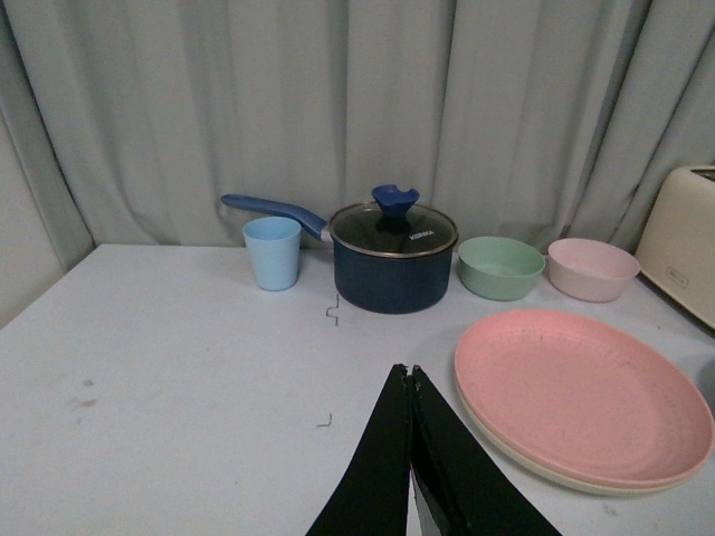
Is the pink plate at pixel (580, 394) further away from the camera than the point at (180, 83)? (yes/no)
No

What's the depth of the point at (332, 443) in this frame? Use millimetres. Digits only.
399

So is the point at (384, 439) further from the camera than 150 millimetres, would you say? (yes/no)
No

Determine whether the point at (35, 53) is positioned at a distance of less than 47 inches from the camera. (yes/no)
Yes

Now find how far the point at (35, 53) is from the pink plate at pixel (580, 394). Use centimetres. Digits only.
73.3

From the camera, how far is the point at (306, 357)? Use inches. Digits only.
19.6

